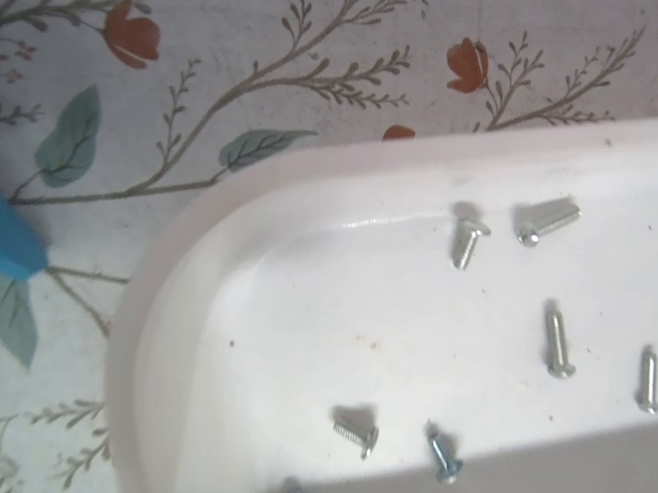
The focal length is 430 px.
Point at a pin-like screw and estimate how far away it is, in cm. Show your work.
Pixel: (559, 358)
Edges: (546, 307), (564, 378)
Apparent size = √((564 - 546)² + (378 - 307)²) = 73 px
Real size ≈ 2.6 cm
Distance = focal length · real size / apparent size = 430 · 2.6 / 73 = 15.3 cm
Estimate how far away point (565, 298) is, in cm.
15.5
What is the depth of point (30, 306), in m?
0.135
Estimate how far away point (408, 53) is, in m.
0.136
